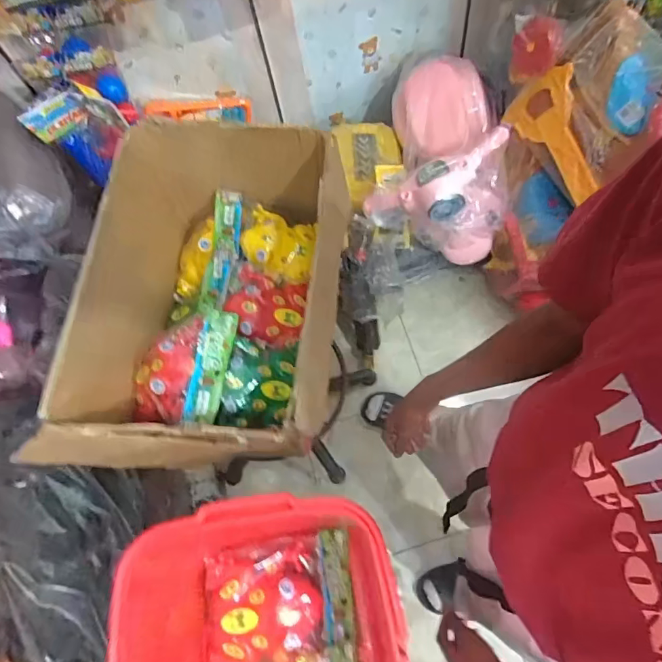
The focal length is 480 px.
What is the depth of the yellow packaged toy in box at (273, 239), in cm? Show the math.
Edges: (242, 233), (313, 259)
Actual size ≈ 13.6 cm
Size in pixels = sqrt((313 - 242)^2 + (259 - 233)^2) = 76 px
Depth = focal length * actual size / size in pixels = 480 * 13.6 / 76 = 85.9 cm
